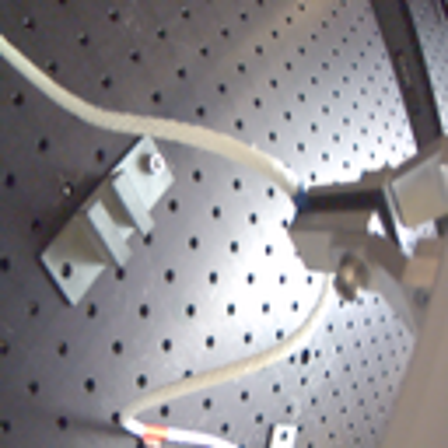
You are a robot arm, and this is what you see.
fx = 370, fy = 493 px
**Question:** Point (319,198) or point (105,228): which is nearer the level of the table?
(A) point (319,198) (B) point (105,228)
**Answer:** (B)

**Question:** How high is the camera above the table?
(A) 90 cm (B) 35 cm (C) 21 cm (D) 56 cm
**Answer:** (C)

